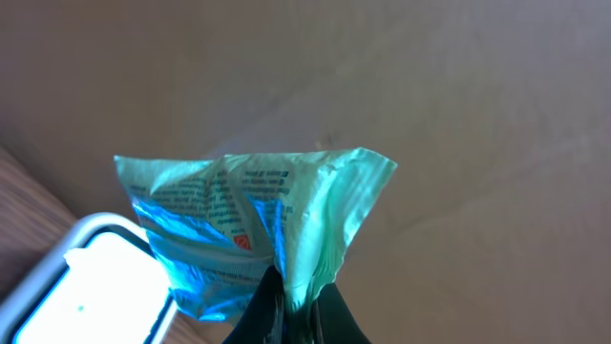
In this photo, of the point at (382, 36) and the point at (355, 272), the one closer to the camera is the point at (382, 36).
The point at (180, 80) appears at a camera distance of 9.1 inches.
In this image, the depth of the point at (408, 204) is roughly 9.8 inches.
